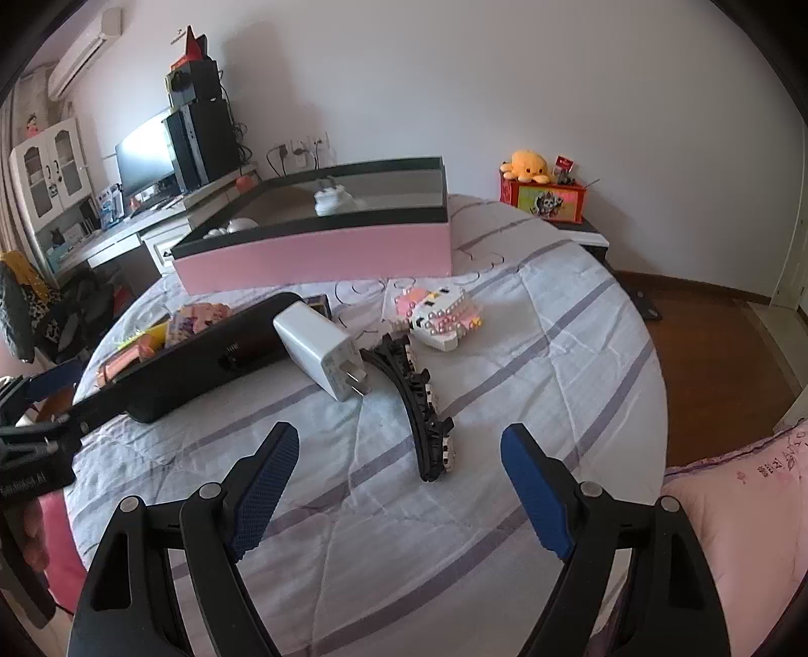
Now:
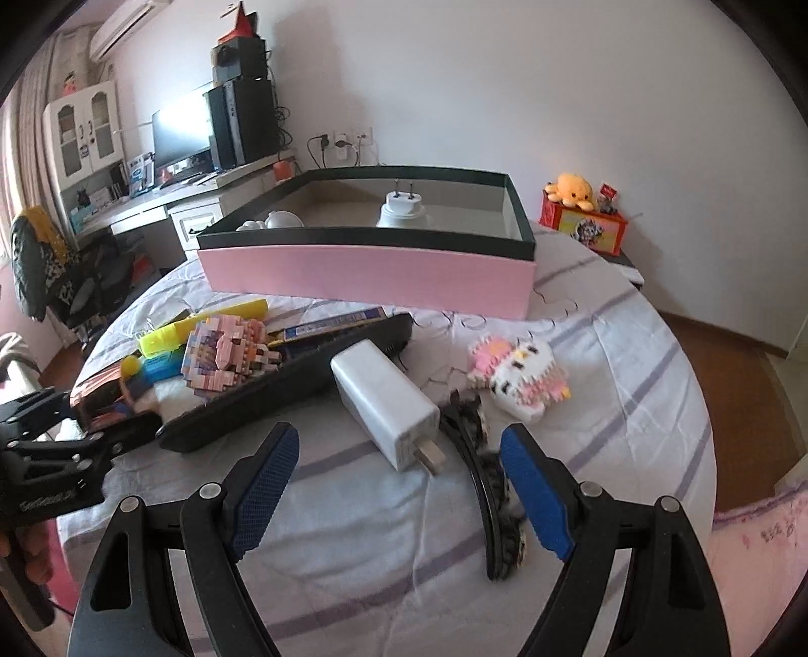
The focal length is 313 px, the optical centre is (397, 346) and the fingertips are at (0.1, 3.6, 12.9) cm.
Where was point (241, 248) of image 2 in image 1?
[208, 253]
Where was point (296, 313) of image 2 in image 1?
[258, 298]
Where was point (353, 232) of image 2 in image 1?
[295, 223]
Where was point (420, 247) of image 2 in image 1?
[350, 227]
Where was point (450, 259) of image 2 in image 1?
[376, 232]
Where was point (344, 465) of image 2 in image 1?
[294, 403]
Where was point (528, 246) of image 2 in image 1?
[441, 210]
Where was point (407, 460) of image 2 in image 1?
[343, 389]
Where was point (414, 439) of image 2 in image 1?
[340, 365]
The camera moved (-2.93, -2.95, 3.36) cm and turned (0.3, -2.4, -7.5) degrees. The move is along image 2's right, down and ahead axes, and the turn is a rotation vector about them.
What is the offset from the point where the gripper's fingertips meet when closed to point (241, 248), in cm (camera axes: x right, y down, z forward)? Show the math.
Same point in image 1: (208, 253)
Lens distortion: too large to triangulate
Depth by eye ≈ 21.9 cm
Right of the camera ≈ -12.5 cm
Down from the camera ≈ -7.8 cm
From the fingertips = (right, down, depth) − fingertips = (-12.5, -7.8, 21.9) − (0.1, 3.6, 12.9) = (-12.6, -11.4, 9.0) cm
Would closing now pinch that exact spot? no
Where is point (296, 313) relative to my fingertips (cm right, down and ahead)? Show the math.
Same point in image 1: (258, 298)
Lens distortion: too large to triangulate
Depth by eye ≈ 22.2 cm
Right of the camera ≈ -7.5 cm
Down from the camera ≈ -2.5 cm
From the fingertips = (right, down, depth) − fingertips = (-7.5, -2.5, 22.2) − (0.1, 3.6, 12.9) = (-7.6, -6.1, 9.3) cm
Would closing now pinch that exact spot? no
